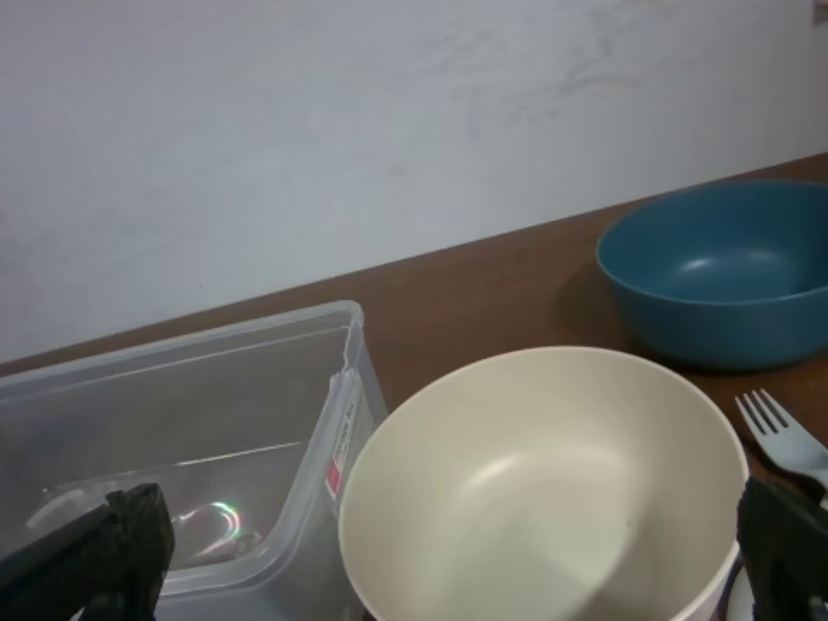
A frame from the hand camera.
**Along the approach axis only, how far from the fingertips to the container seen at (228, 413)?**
25.5 cm.

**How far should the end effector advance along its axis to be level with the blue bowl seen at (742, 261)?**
33.3 cm.

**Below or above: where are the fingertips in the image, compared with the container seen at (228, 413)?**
Below.

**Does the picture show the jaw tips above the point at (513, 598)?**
Yes.

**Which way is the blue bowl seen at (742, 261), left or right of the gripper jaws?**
Right.

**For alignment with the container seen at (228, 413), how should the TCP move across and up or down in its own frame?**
Left: 15.1 cm and down: 16.0 cm.

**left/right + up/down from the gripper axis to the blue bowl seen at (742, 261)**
Right: 22.9 cm and down: 7.3 cm.

